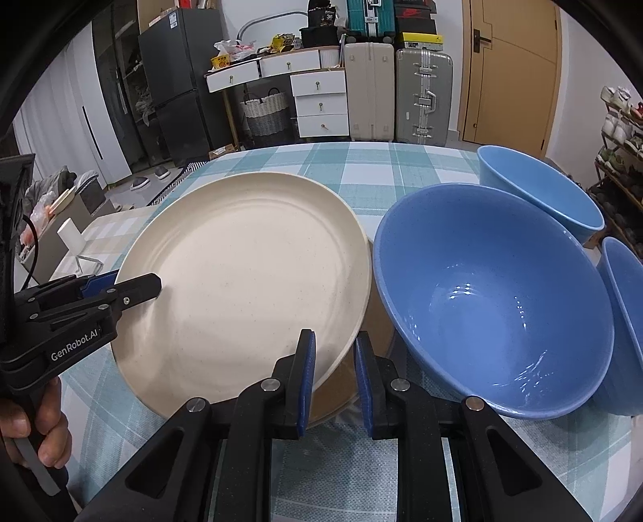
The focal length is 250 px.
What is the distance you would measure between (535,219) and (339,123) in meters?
1.898

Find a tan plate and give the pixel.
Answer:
[346,382]

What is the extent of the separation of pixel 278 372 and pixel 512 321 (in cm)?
20.1

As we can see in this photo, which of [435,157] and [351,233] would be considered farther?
[435,157]

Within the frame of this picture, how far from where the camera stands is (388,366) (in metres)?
0.090

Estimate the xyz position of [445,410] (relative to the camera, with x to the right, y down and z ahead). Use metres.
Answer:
(0.038, 0.045, 0.068)

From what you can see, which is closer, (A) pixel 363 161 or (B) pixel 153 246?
(B) pixel 153 246

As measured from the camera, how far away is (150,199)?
163.4 centimetres

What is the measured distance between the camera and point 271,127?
1.803 meters

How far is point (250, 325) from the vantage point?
16.9 cm

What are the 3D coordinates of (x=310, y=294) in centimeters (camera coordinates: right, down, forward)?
(-1.6, 1.3, 17.5)

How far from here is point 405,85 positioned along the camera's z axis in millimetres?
1290

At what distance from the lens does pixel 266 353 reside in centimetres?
15.5

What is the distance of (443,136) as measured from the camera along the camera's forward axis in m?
1.532

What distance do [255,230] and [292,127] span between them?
2166 mm

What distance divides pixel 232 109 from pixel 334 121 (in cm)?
109.3

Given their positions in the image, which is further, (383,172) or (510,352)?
(383,172)

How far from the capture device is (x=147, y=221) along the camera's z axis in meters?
0.338
